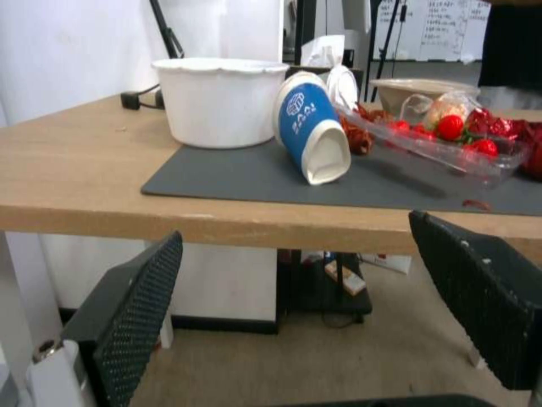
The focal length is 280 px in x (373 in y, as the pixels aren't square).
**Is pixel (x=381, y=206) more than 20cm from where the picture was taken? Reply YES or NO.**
YES

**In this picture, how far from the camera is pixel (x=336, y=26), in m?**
2.412m

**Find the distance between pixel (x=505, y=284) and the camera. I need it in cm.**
6.9cm

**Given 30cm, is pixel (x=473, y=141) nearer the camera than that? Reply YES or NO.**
NO

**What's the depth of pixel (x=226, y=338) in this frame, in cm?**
111.5cm

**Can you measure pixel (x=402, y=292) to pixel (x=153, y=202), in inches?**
54.0in

